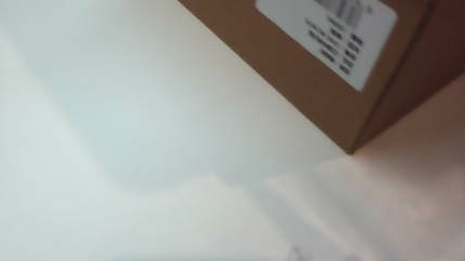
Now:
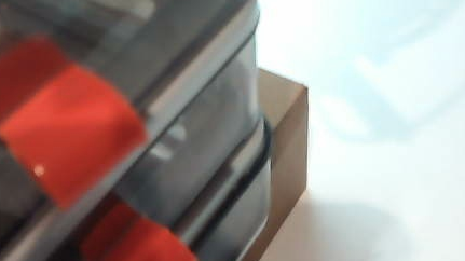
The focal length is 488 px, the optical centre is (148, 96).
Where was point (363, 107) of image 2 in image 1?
out of view
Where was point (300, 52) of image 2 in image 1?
out of view
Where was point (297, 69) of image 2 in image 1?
out of view
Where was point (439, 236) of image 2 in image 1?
out of view
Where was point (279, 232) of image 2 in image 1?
out of view
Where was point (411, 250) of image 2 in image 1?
out of view
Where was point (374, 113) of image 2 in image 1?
out of view
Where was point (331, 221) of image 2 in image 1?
out of view
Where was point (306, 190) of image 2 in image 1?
out of view
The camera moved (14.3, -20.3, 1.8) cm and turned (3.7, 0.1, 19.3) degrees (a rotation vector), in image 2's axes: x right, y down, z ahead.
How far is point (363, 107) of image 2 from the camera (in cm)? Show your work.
Same point in image 1: out of view, so can't triangulate
Depth by eye ≈ 31.5 cm
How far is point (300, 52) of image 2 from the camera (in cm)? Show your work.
Same point in image 1: out of view, so can't triangulate
Depth by eye ≈ 35.6 cm
